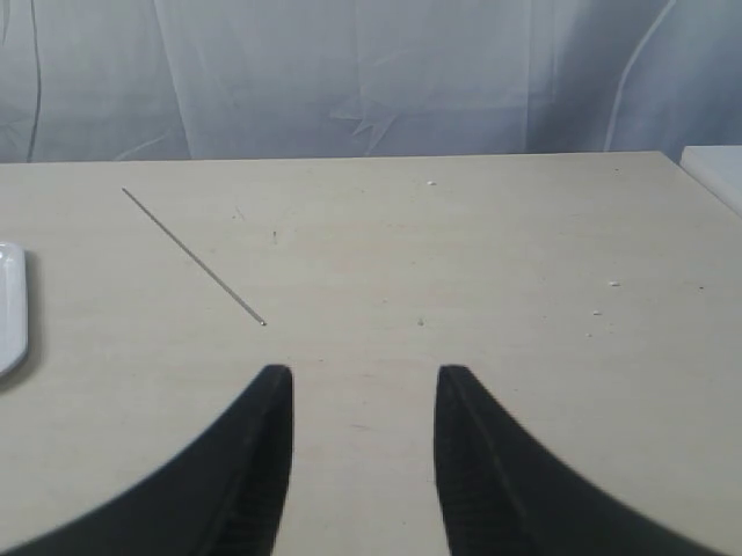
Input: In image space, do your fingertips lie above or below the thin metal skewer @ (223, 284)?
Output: below
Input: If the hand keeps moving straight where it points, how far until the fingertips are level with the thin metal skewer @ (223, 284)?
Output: 12.8 in
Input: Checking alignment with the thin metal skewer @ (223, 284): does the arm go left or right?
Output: left
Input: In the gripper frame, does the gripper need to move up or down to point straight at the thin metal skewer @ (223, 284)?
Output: down
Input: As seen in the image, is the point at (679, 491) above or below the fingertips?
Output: below
